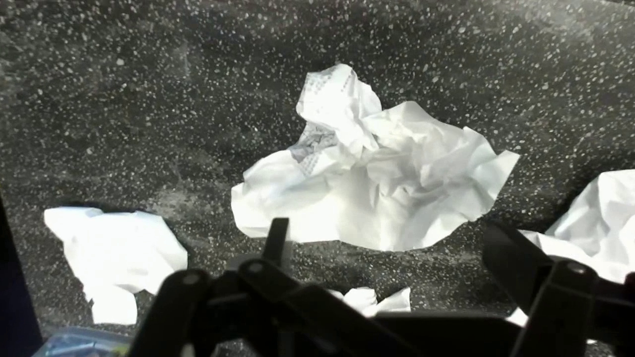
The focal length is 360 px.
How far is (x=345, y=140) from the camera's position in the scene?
215 mm

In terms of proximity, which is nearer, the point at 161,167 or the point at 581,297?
the point at 581,297

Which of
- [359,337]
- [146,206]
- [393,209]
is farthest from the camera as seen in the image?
[146,206]

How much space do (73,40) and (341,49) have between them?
0.183 m

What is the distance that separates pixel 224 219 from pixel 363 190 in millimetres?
127

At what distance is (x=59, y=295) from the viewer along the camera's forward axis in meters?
0.378

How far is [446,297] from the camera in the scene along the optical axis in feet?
1.066

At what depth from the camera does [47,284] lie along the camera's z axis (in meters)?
0.371

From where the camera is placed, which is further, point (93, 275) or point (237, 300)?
point (93, 275)

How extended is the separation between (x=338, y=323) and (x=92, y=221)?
0.947ft

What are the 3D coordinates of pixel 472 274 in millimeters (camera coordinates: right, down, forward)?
(131, 80, 310)

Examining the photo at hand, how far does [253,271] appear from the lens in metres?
0.110

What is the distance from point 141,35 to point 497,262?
0.250 meters

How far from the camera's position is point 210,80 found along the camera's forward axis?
9.94 inches

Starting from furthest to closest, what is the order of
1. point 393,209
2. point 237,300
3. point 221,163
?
point 221,163, point 393,209, point 237,300

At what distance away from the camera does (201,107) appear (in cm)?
26.3

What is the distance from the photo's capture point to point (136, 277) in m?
0.325

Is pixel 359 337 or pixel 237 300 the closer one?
pixel 359 337

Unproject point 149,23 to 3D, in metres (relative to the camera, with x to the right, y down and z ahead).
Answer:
(-0.111, -0.103, 0.238)

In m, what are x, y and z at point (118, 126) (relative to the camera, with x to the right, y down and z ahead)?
(-0.152, -0.041, 0.276)

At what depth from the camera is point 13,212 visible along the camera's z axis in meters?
0.329

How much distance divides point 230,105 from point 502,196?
21.1 cm

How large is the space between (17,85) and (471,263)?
37.8 cm
